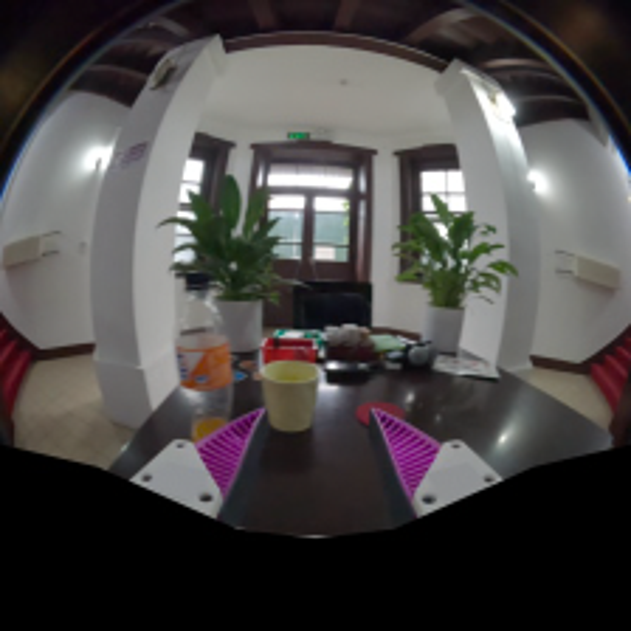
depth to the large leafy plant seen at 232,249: 24.4 inches
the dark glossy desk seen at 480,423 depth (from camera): 13.6 inches
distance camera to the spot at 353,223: 141.3 inches
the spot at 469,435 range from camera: 12.6 inches
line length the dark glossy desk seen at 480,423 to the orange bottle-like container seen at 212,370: 17.7 inches
